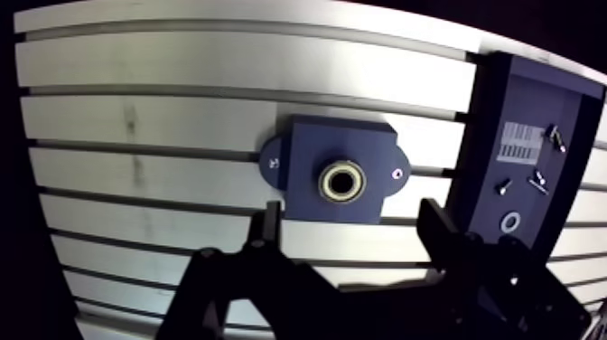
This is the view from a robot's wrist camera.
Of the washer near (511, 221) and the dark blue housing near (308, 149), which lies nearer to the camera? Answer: dark blue housing
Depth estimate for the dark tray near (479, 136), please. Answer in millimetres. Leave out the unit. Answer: 251
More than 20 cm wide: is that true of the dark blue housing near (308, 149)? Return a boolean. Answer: false
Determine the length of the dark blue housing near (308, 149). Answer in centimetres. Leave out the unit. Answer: 11.7
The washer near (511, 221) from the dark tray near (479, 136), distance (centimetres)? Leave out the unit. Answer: 10.8
